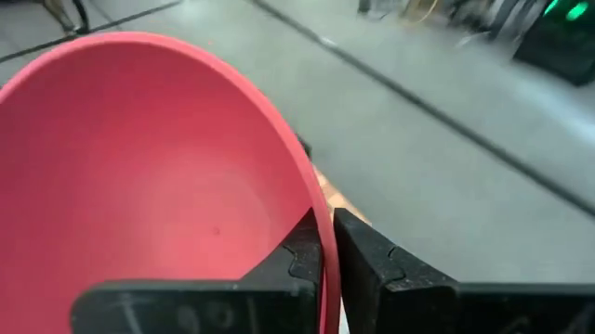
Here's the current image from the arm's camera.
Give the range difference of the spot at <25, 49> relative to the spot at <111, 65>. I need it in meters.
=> 2.00 m
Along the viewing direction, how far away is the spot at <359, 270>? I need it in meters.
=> 0.07 m
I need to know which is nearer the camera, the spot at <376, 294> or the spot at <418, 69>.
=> The spot at <376, 294>
